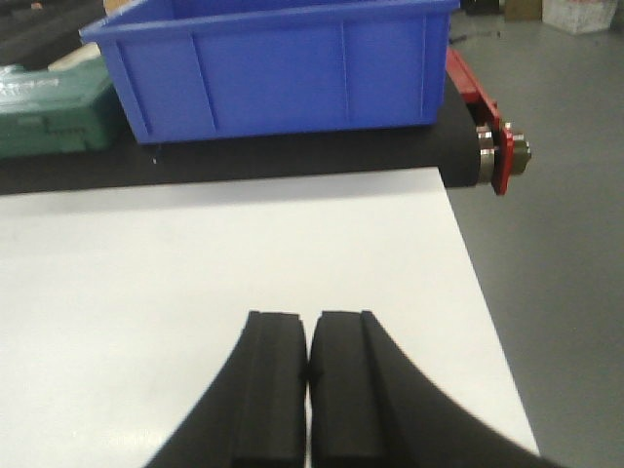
Query: nearer the camera? the point at (x=473, y=84) or the point at (x=510, y=274)
Result: the point at (x=473, y=84)
Query: nearer the camera? the point at (x=356, y=29) or the point at (x=414, y=445)
Result: the point at (x=414, y=445)
Query: Compute the depth of the point at (x=296, y=113) in camera coordinates. (in centimetres)
Result: 67.4 cm
